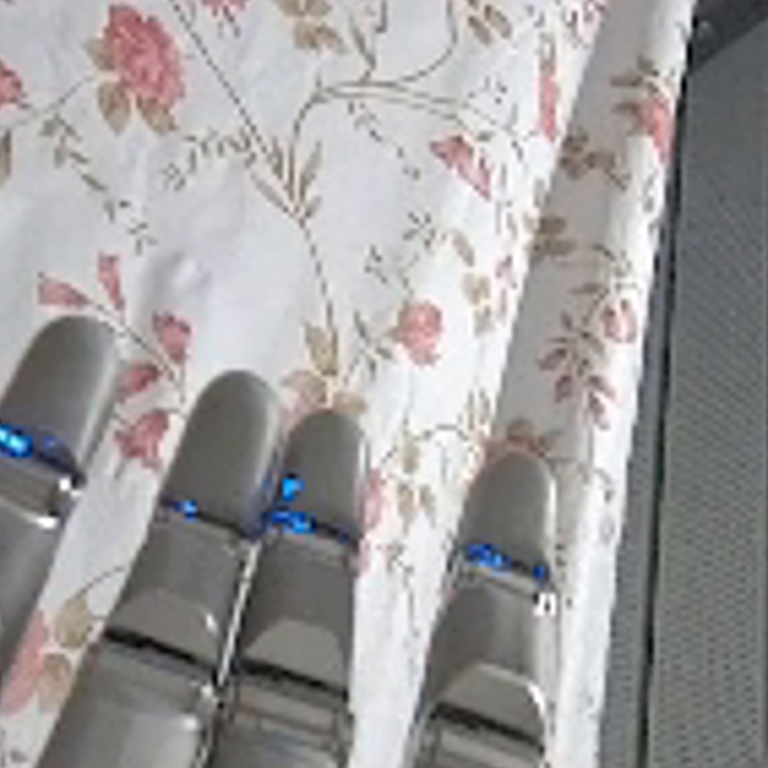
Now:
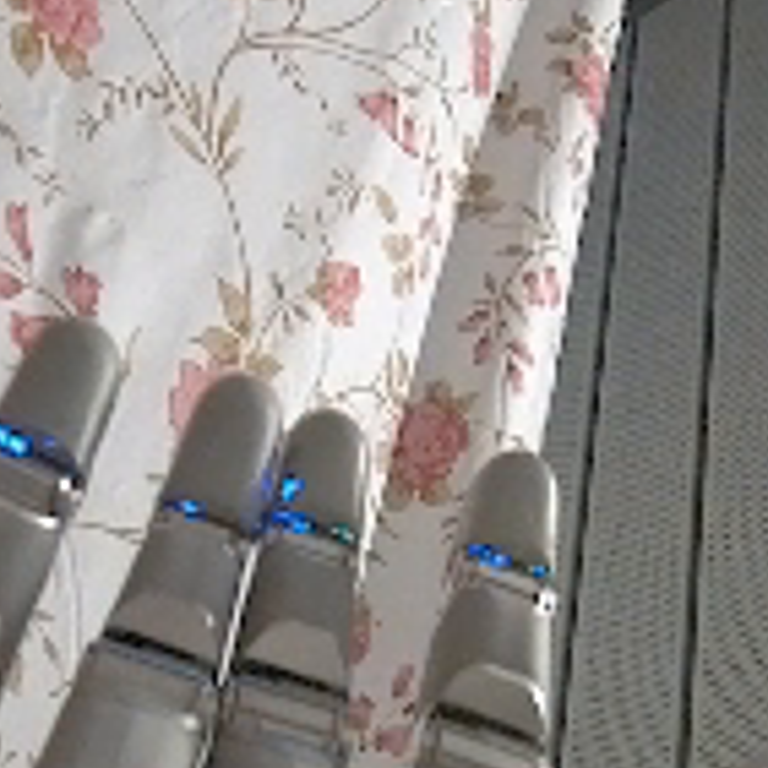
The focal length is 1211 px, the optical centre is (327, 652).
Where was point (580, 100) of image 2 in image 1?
[648, 140]
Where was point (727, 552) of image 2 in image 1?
out of view
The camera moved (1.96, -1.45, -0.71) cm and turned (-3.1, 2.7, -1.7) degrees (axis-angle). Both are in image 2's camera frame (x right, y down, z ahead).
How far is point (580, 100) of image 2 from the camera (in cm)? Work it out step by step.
Same point in image 1: (648, 140)
Lens distortion: small, but non-square pixels can throw off triangulation
Depth ~ 88.6 cm
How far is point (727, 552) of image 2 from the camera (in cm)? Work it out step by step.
Same point in image 1: out of view, so can't triangulate
Depth ~ 151.5 cm
